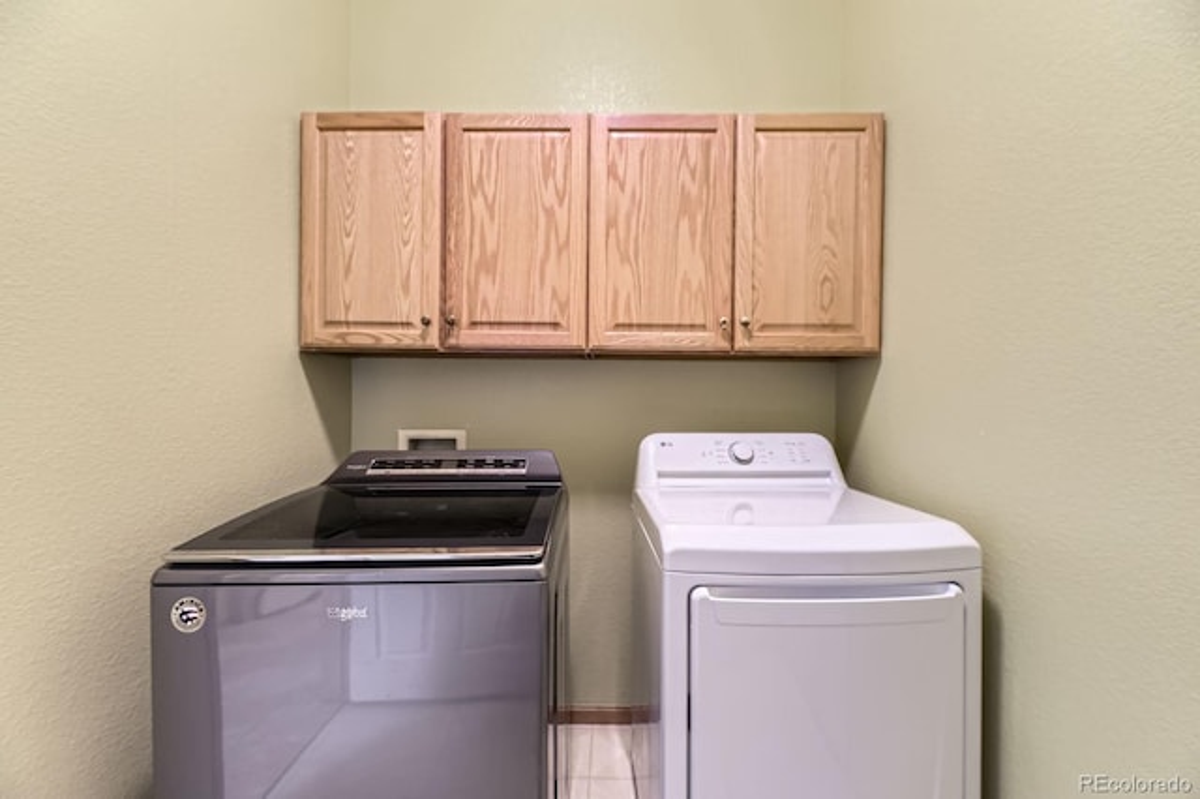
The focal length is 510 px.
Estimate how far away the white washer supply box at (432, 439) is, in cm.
178.7
